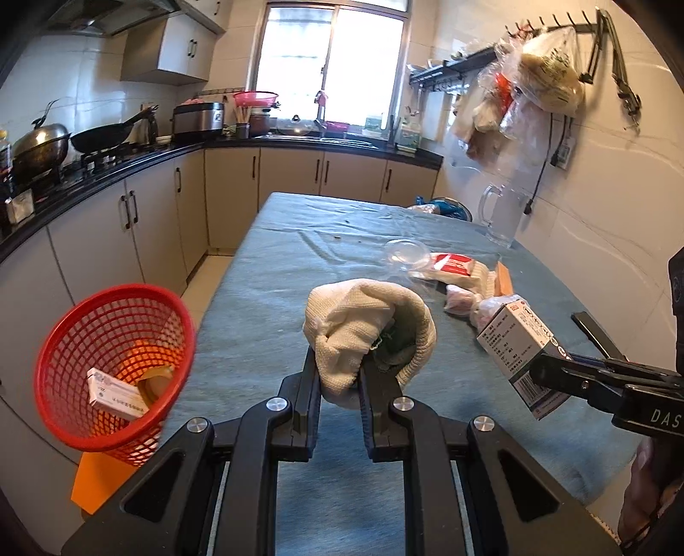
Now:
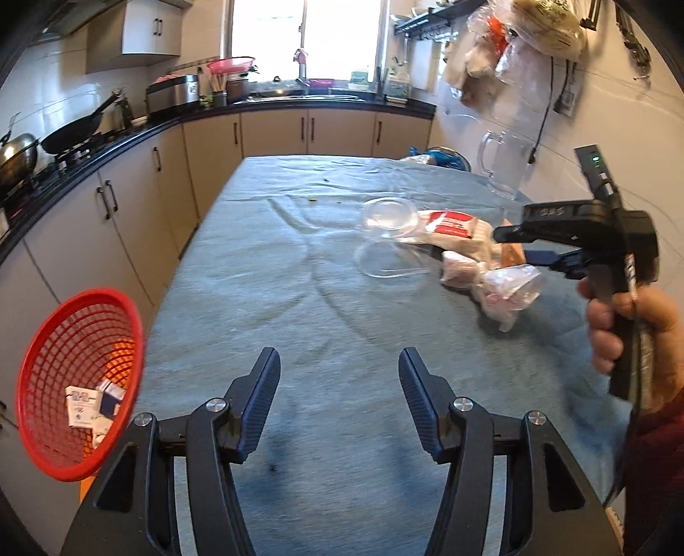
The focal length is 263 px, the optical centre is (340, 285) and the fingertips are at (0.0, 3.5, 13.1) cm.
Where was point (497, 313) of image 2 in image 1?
[489, 333]
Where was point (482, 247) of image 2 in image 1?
[478, 283]
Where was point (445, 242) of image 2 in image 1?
[448, 279]
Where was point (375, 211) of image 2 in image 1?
[396, 248]
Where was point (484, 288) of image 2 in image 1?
[479, 313]
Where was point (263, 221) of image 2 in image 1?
[295, 250]
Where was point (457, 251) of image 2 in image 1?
[458, 285]
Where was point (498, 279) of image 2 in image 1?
[490, 304]
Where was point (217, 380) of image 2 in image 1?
[266, 368]
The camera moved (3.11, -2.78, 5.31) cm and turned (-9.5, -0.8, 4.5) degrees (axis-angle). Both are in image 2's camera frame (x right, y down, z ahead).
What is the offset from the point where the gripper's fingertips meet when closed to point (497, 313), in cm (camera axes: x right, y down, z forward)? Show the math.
In image 1: (489, 333)
Lens distortion: large, but it has little effect on this depth
With the camera's turn undone = (489, 333) rotated by (9.5, 0.8, -4.5) degrees = (494, 277)
Shift in y = 277 - 313 = -36 px
Pixels from centre = 277 - 285 = -8 px
Depth = (focal length * move down - pixels from centre * move ahead) / shift = (263 * (-2.78) - (-8) * 5.31) / (-36) = (-731.14 - (-42.48)) / (-36) = -688.66 / (-36) = 19.1 cm
Right of the camera: about 13.1 cm
Down from the camera: about 2.4 cm
From the fingertips = (right, down, depth) - fingertips = (13.1, 2.4, 19.1) - (0.0, 3.5, 13.1) = (13.1, -1.1, 6.0) cm
Between the fingers? no
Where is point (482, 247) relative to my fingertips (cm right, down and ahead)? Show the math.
In image 1: (478, 283)
Lens distortion: too large to triangulate
Estimated depth: about 25.1 cm
Right of the camera: about 15.3 cm
Down from the camera: about -4.0 cm
From the fingertips = (right, down, depth) - fingertips = (15.3, -4.0, 25.1) - (0.0, 3.5, 13.1) = (15.3, -7.5, 12.0) cm
Between the fingers? no
